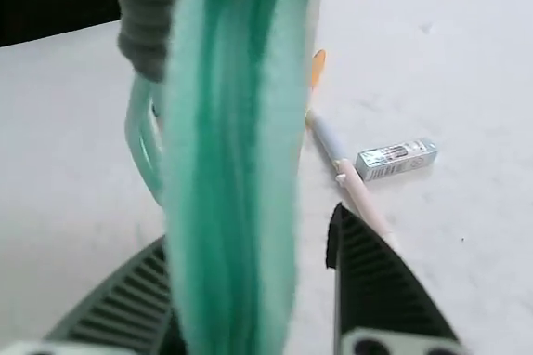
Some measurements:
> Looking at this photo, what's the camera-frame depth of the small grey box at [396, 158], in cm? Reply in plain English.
The distance between the lens and the small grey box at [396, 158] is 30.5 cm.
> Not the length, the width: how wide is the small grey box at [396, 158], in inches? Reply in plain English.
In reality, the small grey box at [396, 158] is 0.8 in wide.
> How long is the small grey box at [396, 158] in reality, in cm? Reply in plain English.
The true length of the small grey box at [396, 158], not its pixel size, is 6.1 cm.
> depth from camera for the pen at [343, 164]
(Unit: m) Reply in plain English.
From where the picture was taken, the pen at [343, 164] is about 0.307 m away.
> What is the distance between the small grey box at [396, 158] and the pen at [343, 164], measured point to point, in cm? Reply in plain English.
The segment joining the small grey box at [396, 158] and the pen at [343, 164] has a length of 3.8 cm.
